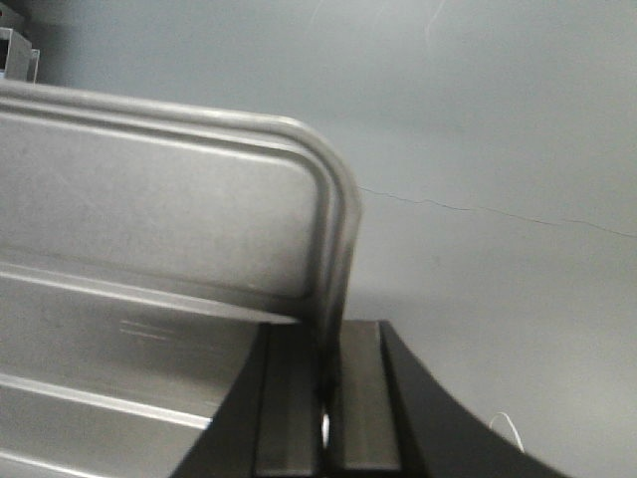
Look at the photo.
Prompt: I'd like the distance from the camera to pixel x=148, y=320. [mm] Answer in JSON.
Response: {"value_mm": 132}

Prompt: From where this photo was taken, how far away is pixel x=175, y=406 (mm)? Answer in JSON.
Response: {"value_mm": 144}

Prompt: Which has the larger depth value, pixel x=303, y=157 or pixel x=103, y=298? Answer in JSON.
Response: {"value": "pixel x=103, y=298"}

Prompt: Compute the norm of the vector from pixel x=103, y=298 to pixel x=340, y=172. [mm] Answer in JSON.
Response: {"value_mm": 73}

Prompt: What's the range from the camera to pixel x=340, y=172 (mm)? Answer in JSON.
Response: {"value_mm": 109}

